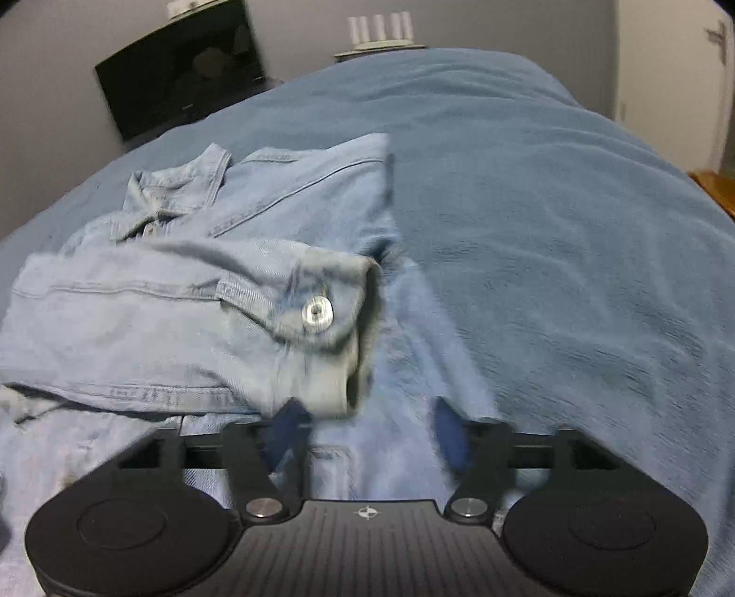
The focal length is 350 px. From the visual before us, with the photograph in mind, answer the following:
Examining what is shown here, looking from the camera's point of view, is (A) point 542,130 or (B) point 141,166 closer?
(A) point 542,130

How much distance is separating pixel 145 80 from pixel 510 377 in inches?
71.67

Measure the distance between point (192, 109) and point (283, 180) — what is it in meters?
1.47

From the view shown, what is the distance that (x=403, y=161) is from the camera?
350mm

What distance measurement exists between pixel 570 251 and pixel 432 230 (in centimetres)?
10.6

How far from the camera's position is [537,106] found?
0.41 metres

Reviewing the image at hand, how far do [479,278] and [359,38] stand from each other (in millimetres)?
1691

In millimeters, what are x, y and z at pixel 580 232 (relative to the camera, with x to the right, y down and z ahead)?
(168, -55, 236)

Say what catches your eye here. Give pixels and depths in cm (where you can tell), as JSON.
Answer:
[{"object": "jacket", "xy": [176, 296], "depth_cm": 25.5}, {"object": "bedspread", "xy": [553, 229], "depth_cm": 24.4}, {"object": "silver button", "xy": [317, 313]}]

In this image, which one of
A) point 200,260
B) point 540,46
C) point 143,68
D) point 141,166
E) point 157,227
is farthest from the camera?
point 540,46

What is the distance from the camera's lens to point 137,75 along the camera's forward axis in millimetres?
1104

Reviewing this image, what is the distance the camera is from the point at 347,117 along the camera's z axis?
0.49 meters

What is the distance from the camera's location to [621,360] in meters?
0.16

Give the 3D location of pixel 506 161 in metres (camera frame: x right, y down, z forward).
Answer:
(0.143, -0.144, 0.322)

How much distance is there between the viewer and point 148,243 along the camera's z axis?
1.035 feet

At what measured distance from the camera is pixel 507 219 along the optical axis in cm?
26.0

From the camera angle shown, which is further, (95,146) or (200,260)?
(95,146)

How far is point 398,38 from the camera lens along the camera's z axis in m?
1.36
